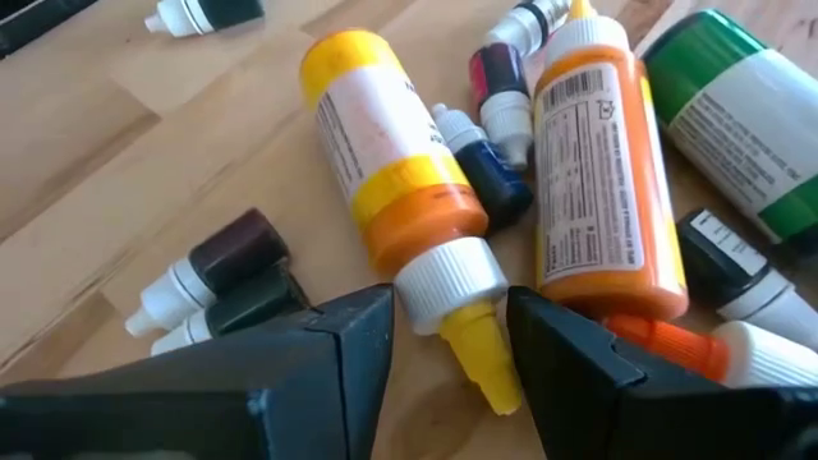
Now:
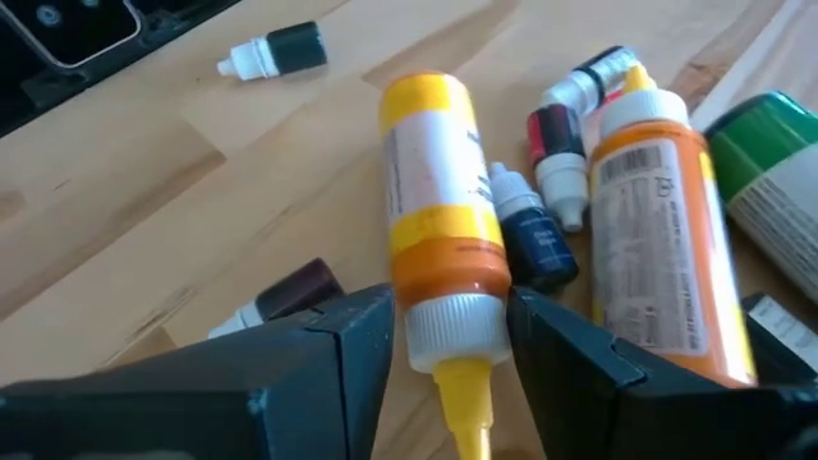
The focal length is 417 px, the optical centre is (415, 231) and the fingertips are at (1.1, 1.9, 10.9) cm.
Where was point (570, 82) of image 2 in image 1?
[513, 20]
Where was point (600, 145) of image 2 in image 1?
[542, 76]
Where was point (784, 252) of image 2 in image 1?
[720, 167]
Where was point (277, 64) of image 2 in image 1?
[210, 19]
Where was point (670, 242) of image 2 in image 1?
[610, 162]
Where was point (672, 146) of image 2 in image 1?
[613, 69]
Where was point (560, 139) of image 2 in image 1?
[503, 78]
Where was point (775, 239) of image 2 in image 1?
[712, 155]
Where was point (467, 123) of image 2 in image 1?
[400, 75]
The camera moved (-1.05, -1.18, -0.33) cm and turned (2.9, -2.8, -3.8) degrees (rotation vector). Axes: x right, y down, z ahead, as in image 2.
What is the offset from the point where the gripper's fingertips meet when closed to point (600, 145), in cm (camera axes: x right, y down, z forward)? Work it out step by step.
Match in image 1: (542, 76)
Lens distortion: small
With the camera's turn undone = (542, 76) rotated by (-2.9, 2.8, 3.8) degrees = (572, 107)
Parallax in y = 107 − 145 = -38 px
Pixels from centre = 107 − 231 = -124 px
Depth = (focal length × move down − pixels from centre × move ahead) / parallax = (417 × (-1.18) − (-124) × (-0.33)) / (-38) = (-492.06 − 40.92) / (-38) = -532.98 / (-38) = 14.0 cm
Right of the camera = (x − centre x) × depth / focal length = (600 − 415) × 14.0 / 417 = 6.2 cm
Down from the camera = (y − centre y) × depth / focal length = (145 − 231) × 14.0 / 417 = -2.9 cm
Offset = (right, down, depth) − fingertips = (6.2, -2.9, 14.0) − (1.1, 1.9, 10.9) = (5.1, -4.8, 3.1) cm
Between the fingers? no
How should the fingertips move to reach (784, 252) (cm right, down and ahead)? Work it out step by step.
Match in image 1: (720, 167)
Lens distortion: small
With the camera's turn undone = (720, 167) rotated by (-2.9, 2.8, 3.8) degrees = (754, 208)
Parallax in y = 208 − 252 = -44 px
Pixels from centre = 208 − 231 = -23 px
Depth = (focal length × move down − pixels from centre × move ahead) / parallax = (417 × (-1.18) − (-23) × (-0.33)) / (-44) = (-492.06 − 7.59) / (-44) = -499.65 / (-44) = 11.4 cm
Right of the camera = (x − centre x) × depth / focal length = (784 − 415) × 11.4 / 417 = 10.1 cm
Down from the camera = (y − centre y) × depth / focal length = (252 − 231) × 11.4 / 417 = 0.6 cm
Offset = (right, down, depth) − fingertips = (10.1, 0.6, 11.4) − (1.1, 1.9, 10.9) = (9.0, -1.3, 0.5) cm
Between the fingers? no
